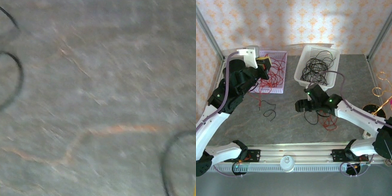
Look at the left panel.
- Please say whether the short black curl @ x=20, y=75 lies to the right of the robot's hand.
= No
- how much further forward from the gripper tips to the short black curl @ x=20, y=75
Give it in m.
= 0.201
